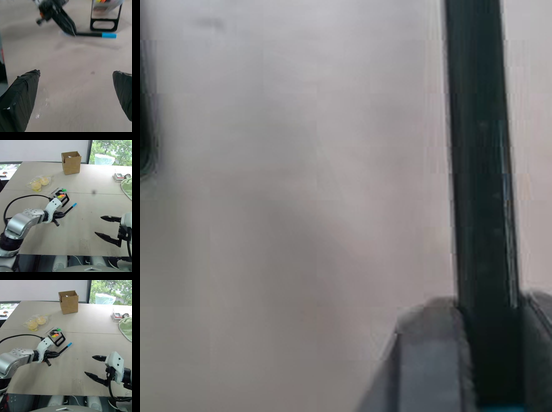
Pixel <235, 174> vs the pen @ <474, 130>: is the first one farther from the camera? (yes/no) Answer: yes
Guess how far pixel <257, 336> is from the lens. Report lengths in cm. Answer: 12.2
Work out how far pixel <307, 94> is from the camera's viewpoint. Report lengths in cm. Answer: 14.2
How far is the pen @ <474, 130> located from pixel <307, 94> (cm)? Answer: 5.5
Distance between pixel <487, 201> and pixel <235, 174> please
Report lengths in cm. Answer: 6.0
